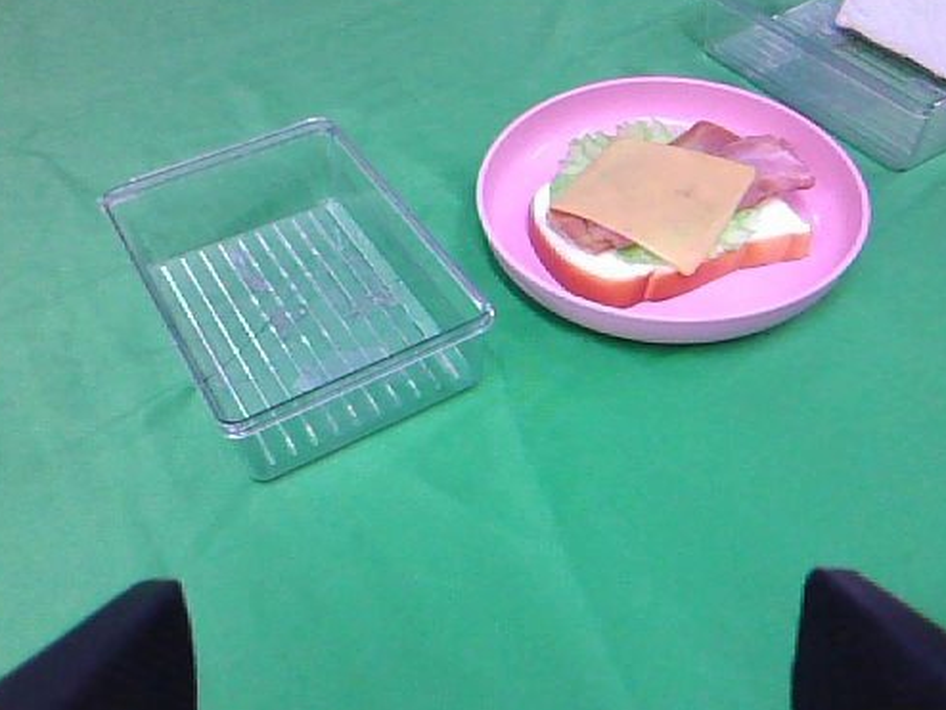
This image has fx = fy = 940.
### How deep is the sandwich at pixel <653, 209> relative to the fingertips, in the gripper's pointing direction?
Roughly 40.5 cm

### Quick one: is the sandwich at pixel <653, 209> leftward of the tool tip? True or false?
False

